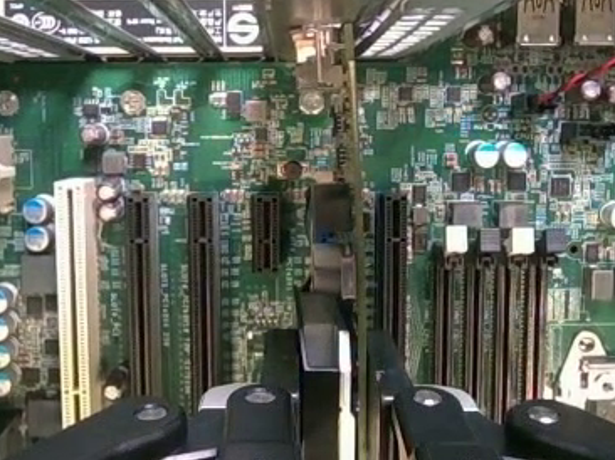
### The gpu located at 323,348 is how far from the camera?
around 13.9 cm

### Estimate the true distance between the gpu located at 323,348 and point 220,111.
around 10.6 cm

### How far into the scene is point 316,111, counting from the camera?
around 21.7 cm

